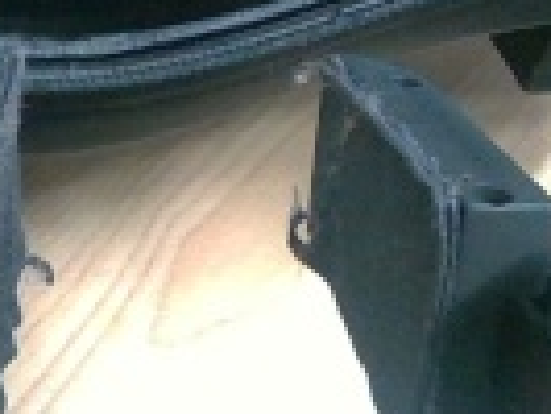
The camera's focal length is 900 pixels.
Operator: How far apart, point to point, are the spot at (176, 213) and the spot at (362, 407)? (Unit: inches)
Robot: Around 2.1 inches.
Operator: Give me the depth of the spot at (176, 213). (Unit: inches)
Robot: That's 7.5 inches.
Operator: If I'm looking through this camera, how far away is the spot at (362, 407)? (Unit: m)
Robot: 0.186 meters, roughly.
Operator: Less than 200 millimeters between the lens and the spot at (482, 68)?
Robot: no
